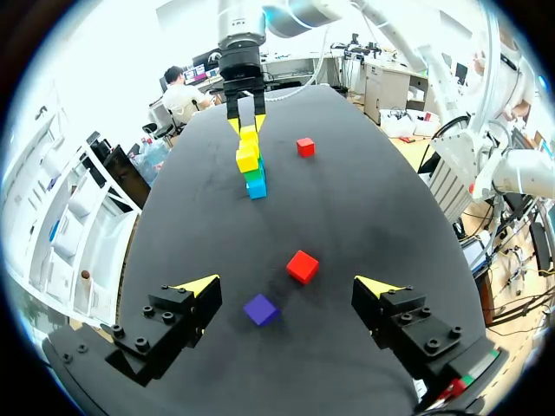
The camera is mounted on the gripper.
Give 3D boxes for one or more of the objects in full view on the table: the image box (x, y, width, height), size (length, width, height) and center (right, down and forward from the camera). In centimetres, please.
1. blue cube: [246, 179, 21, 20], [3.3, 1.5, 3.2], [-3.6, -3.2, 33.3] cm

